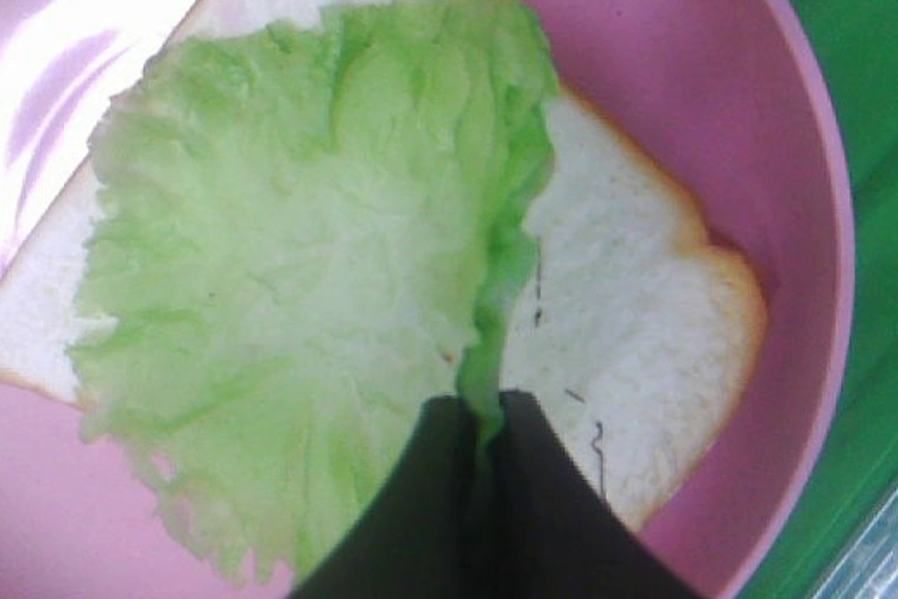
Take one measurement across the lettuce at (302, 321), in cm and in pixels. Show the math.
Actual span ≈ 9.3 cm
Opposite edges: (277, 561), (336, 8)
Span in pixels = √((336 - 277)² + (561 - 8)²) = 556 px
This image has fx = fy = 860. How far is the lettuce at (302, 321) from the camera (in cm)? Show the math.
Depth = focal length · actual span / span in pixels = 860 · 9.3 / 556 = 14.4 cm
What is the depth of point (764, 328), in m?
0.17
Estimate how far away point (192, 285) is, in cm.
14.3
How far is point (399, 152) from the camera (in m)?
0.13
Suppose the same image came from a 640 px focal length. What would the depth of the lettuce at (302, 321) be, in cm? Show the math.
Depth = focal length · actual span / span in pixels = 640 · 9.3 / 556 = 10.7 cm
